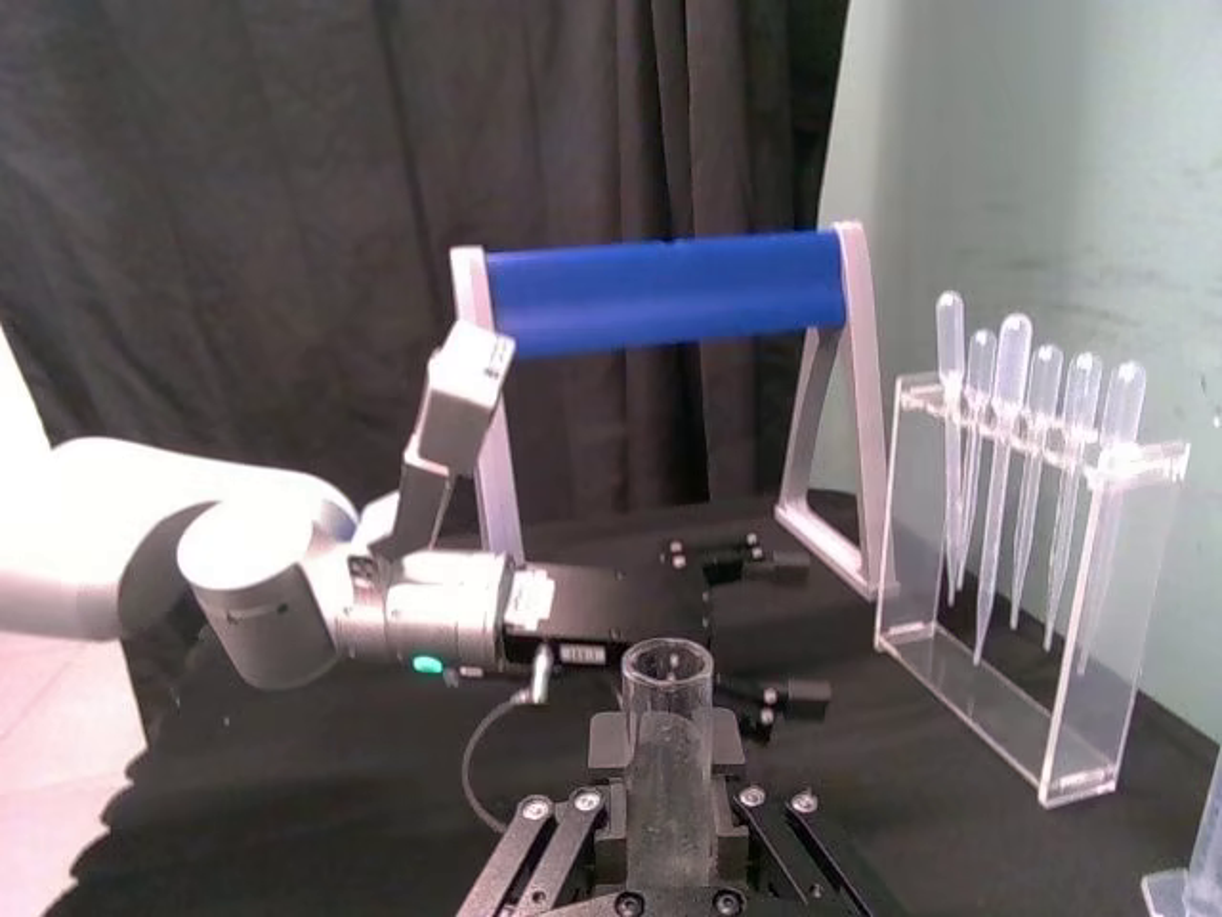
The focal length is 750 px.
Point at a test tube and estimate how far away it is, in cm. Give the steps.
Pixel: (676, 854)
Edges: (629, 763), (711, 763)
Apparent size = 711 − 629 = 82 px
Actual size ≈ 1.6 cm
Depth = focal length × actual size ÷ apparent size = 750 × 1.6 ÷ 82 = 14.6 cm
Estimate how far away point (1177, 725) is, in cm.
42.9
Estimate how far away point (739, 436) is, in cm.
90.0
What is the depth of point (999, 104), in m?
0.876
